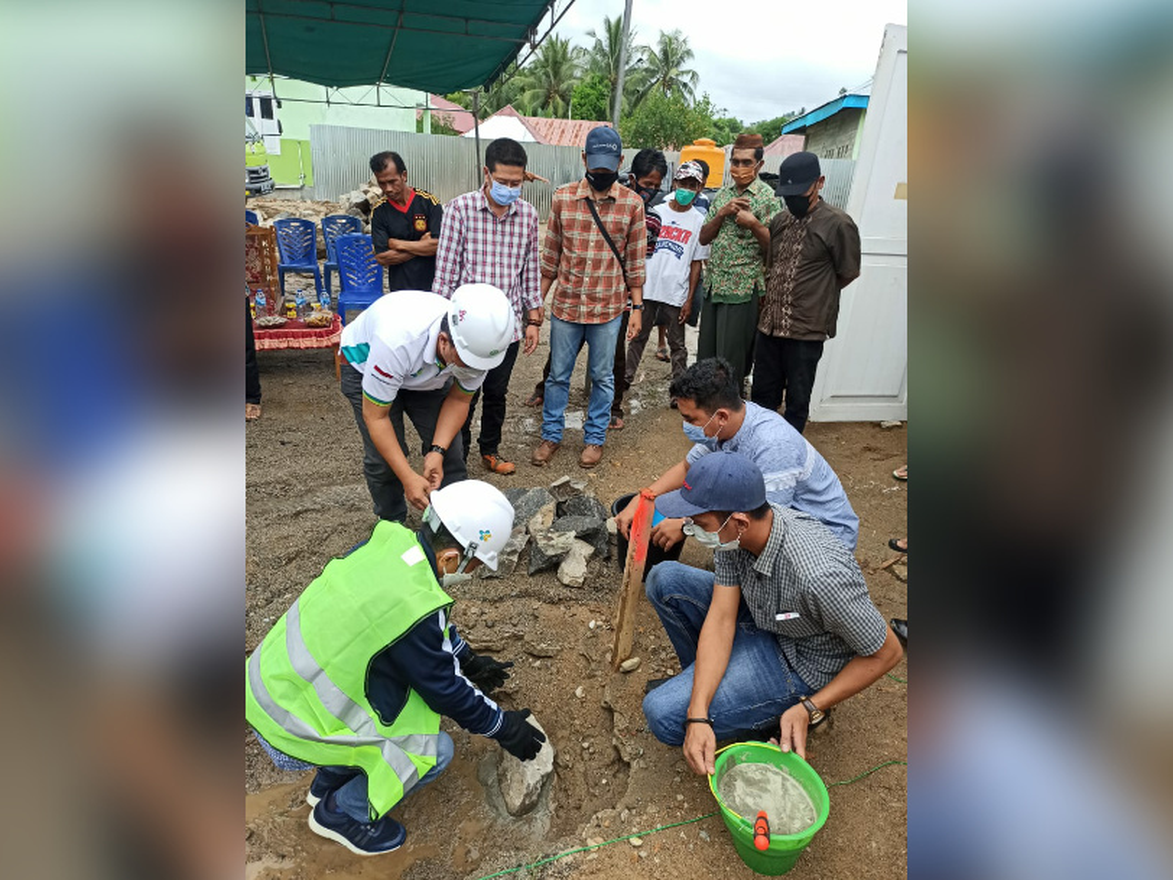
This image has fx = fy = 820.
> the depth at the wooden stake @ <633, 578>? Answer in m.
approximately 3.068 metres
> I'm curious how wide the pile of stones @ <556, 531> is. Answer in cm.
approximately 64.3 centimetres
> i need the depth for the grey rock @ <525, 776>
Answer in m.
approximately 2.652 metres
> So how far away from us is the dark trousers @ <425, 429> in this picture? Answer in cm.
approximately 359.3 centimetres
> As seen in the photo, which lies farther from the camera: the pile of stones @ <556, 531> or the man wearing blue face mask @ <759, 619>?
the pile of stones
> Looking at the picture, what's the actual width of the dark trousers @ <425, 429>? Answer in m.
approximately 0.426 metres
